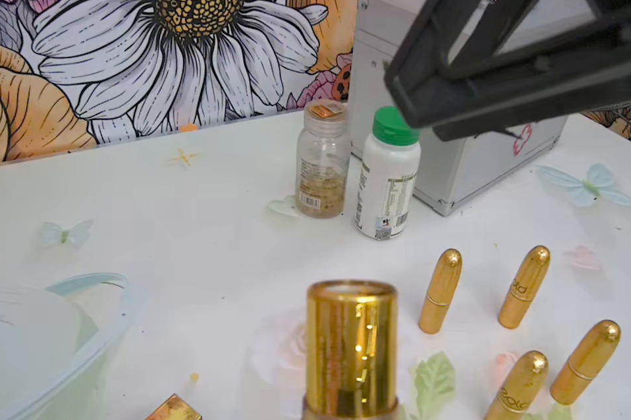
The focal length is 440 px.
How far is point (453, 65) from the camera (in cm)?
9.9
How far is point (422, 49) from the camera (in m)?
0.101
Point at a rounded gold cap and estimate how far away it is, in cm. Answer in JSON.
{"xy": [354, 308], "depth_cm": 7.5}
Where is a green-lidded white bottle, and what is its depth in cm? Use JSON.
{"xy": [393, 152], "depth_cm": 37.3}
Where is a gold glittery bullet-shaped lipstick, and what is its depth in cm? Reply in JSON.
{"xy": [441, 289], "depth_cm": 32.6}
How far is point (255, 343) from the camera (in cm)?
33.2
